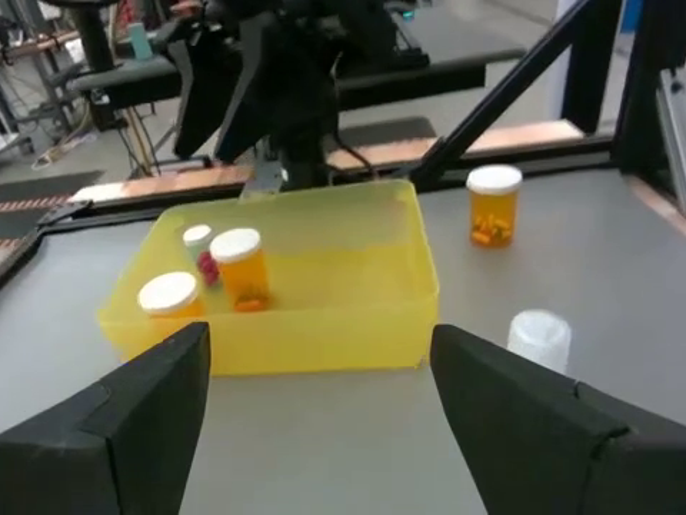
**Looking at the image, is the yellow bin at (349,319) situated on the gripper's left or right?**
right

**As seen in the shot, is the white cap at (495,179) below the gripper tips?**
no

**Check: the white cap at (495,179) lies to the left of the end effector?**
no

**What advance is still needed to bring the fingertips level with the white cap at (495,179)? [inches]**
12.5

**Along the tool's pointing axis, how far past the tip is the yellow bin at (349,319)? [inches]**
7.1

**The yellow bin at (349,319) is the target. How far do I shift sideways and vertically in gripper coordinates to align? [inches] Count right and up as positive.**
(1.3, -3.4)

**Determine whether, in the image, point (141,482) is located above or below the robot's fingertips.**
below

